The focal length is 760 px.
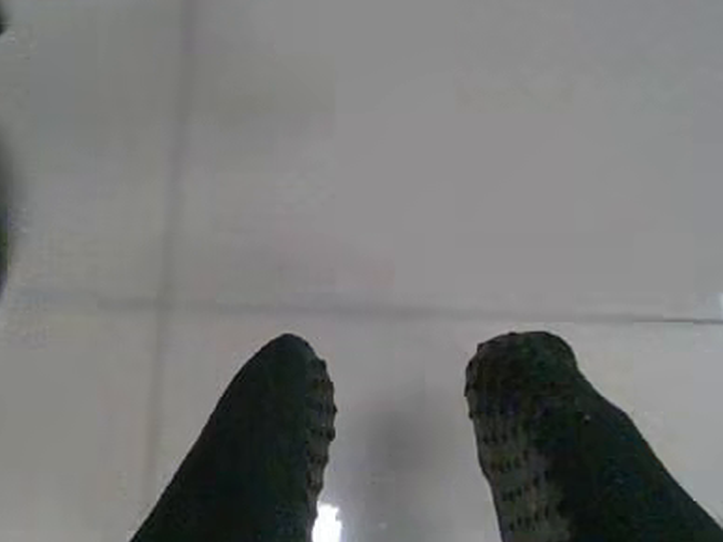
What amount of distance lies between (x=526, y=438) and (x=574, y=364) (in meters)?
0.015

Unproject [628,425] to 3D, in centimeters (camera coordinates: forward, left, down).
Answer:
(7.5, -2.7, 1.5)

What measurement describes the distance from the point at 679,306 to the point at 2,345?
56.5 centimetres

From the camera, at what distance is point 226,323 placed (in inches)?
24.14

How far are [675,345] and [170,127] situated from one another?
1.528 ft

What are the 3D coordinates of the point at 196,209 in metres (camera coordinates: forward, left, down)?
(0.641, 0.140, -0.051)

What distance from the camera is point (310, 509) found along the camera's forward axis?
0.080 meters

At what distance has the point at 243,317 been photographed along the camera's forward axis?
0.614 meters

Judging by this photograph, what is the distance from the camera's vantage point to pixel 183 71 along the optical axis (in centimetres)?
67.7

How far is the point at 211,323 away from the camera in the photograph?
613 mm

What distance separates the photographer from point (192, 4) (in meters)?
0.697

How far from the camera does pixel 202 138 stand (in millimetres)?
660

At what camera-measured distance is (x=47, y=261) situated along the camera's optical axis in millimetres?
633

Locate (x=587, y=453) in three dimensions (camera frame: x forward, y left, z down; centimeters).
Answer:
(7.1, -2.1, 1.7)

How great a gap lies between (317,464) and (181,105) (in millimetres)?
622

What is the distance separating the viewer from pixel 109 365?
60.8 centimetres
